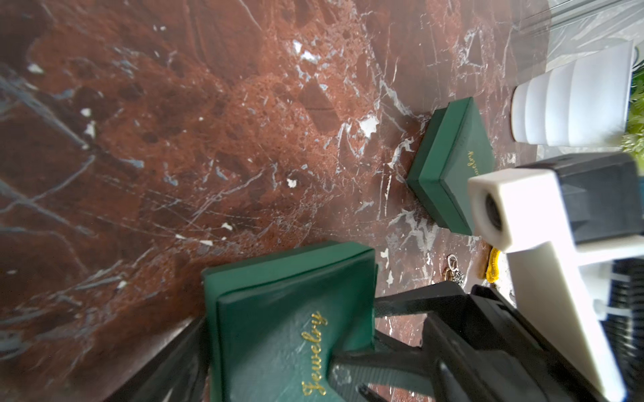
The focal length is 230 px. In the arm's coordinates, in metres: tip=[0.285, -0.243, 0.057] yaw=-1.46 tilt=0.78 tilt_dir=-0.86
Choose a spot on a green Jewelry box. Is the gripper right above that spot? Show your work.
Green Jewelry box: at (279, 313)
Going straight down, the gripper lands at: (308, 318)
Gap right in the picture ≈ -0.014 m
Gap up in the picture ≈ 0.008 m
Picture right, in the arm's axes = (cos(yaw), sin(yaw)) = (cos(-1.46), sin(-1.46)) = (0.111, -0.994)
Picture up, in the arm's axes = (-sin(yaw), cos(yaw)) = (0.994, 0.111)
Move = gap right × picture right + gap up × picture up = -0.014 × (0.111, -0.994) + 0.008 × (0.994, 0.111) = (0.006, 0.015) m
Target = tip + move = (0.285, -0.243) + (0.006, 0.015) = (0.291, -0.228) m
Distance to move = √(0.006² + 0.015²) = 0.016 m
Lined up (within 0.02 m)? 0.016 < 0.02, so yes
